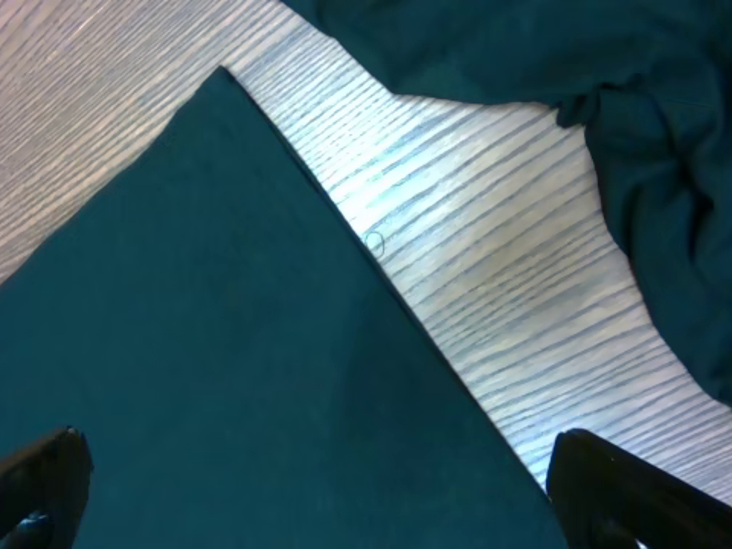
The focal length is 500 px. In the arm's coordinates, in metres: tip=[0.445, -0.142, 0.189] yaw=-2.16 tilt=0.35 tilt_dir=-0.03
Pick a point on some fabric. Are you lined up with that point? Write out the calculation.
Fabric: pixel (677, 75)
Spot straight below the gripper: (384, 290)
Gap right in the image ≈ 0.129 m
Gap up in the image ≈ 0.106 m
Image right, in the arm's axes = (cos(yaw), sin(yaw)) = (cos(-2.16), sin(-2.16)) = (-0.556, -0.831)
Image up, in the arm's axes = (-sin(yaw), cos(yaw)) = (0.831, -0.556)
Move = gap right * image right + gap up * image up = 0.129 * (-0.556, -0.831) + 0.106 * (0.831, -0.556) = (0.016, -0.166) m
Target = tip + move = (0.445, -0.142) + (0.016, -0.166) = (0.461, -0.308) m
Distance to move = sqrt(0.016^2 + (-0.166)^2) = 0.167 m
Lined up (within 0.02 m)? 0.167 >= 0.02, so no
